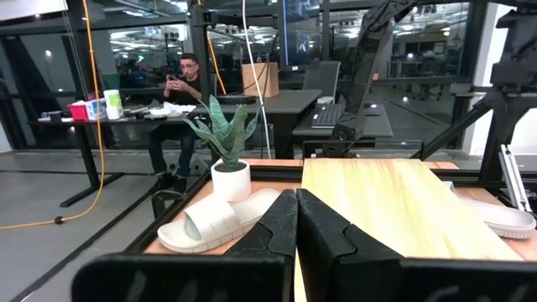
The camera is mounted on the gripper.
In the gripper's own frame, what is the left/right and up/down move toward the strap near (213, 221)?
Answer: 116 mm to the left, 231 mm down
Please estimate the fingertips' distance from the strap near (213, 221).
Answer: 416 mm
